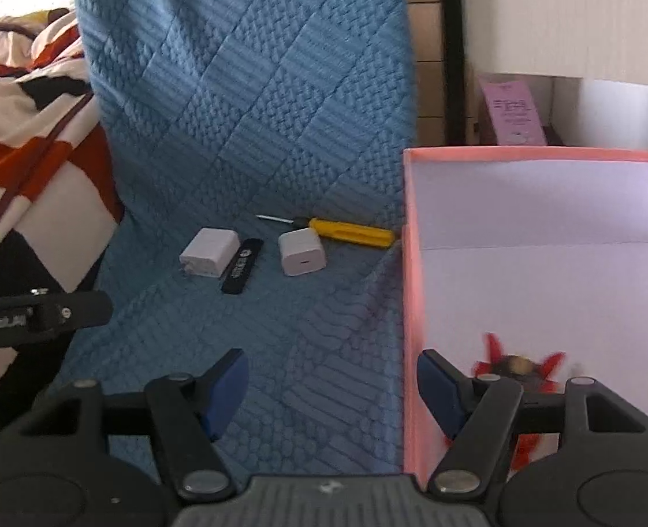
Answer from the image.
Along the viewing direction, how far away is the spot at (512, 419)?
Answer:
roughly 2.9 in
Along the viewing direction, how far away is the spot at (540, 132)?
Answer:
roughly 43.0 in
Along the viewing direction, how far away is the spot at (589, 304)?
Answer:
roughly 13.3 in
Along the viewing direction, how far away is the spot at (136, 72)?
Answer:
roughly 15.2 in
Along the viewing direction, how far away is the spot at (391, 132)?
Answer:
roughly 15.2 in
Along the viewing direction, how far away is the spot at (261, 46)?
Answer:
roughly 14.3 in
